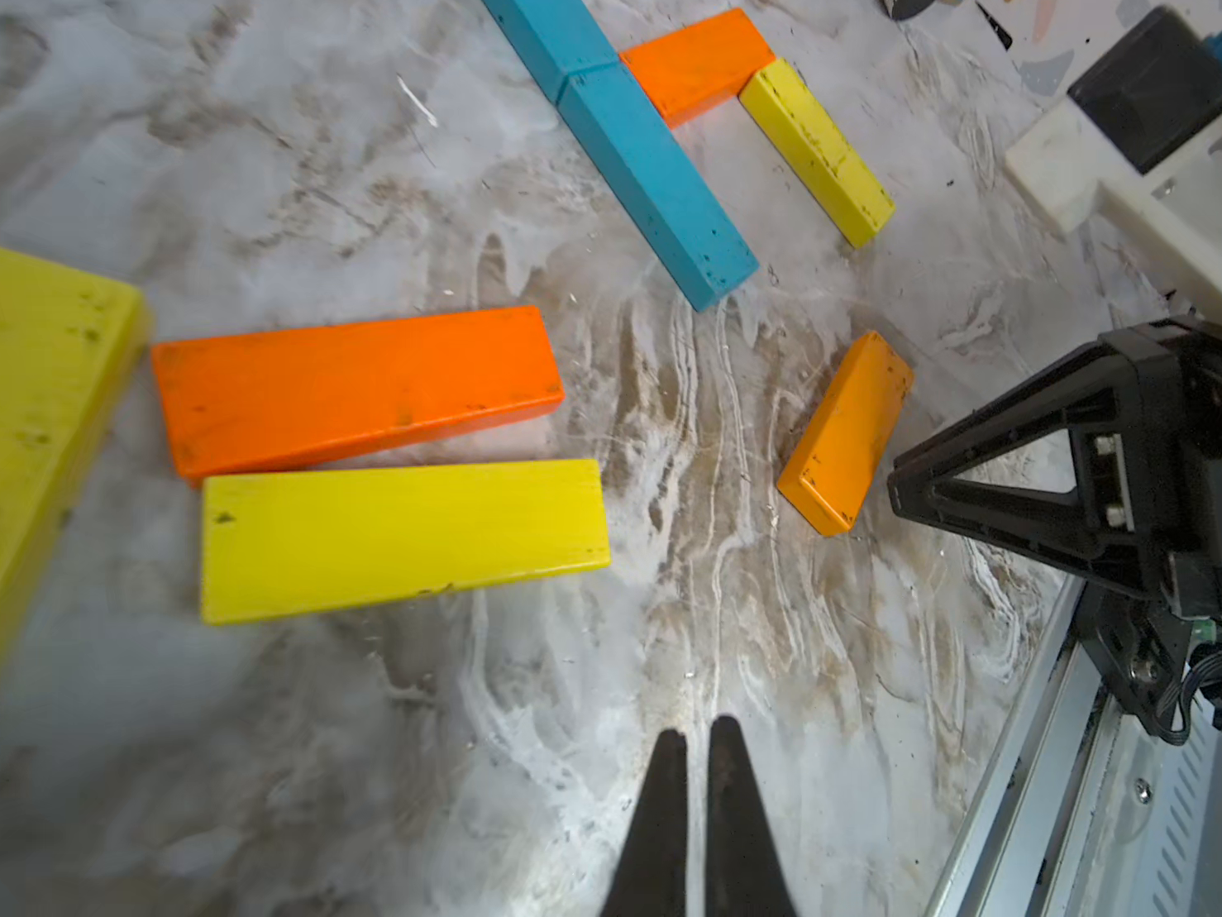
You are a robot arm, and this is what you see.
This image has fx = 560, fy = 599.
Q1. how long the yellow side block @ (817, 150) in real life
A) 4.1 cm B) 8.8 cm C) 1.9 cm
A1. B) 8.8 cm

Q2. From the camera, how far is the orange loose block @ (359, 389)?
A) 21.3 cm B) 13.5 cm
A2. B) 13.5 cm

Q3. Looking at the orange loose block @ (359, 389), how wide is it?
A) 3.0 cm B) 6.2 cm
A3. A) 3.0 cm

Q4. The yellow side block @ (817, 150) — how wide is it in reality?
A) 3.0 cm B) 1.5 cm
A4. A) 3.0 cm

Q5. What depth does the camera see the yellow loose block @ (403, 538) at?
A) 13.0 cm B) 31.1 cm C) 20.1 cm
A5. A) 13.0 cm

Q6. What is the Euclidean distance between the yellow loose block @ (403, 538) and the orange loose block @ (359, 389)?
A) 0.8 cm B) 3.6 cm C) 1.7 cm
A6. B) 3.6 cm

